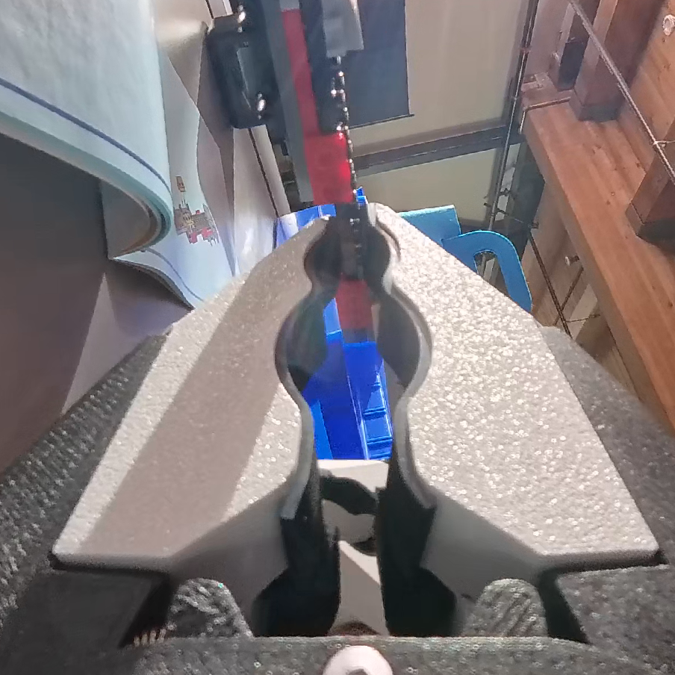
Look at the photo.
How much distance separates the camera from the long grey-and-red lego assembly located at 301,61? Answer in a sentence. The camera sees the long grey-and-red lego assembly located at 301,61 at a depth of 4 in.
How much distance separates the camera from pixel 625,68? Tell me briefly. The camera sees pixel 625,68 at a depth of 175 in.
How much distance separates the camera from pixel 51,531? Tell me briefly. The camera sees pixel 51,531 at a depth of 3 in.
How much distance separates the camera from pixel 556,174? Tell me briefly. The camera sees pixel 556,174 at a depth of 190 in.
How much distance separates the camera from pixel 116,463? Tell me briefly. The camera sees pixel 116,463 at a depth of 3 in.
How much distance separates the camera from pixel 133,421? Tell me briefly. The camera sees pixel 133,421 at a depth of 3 in.
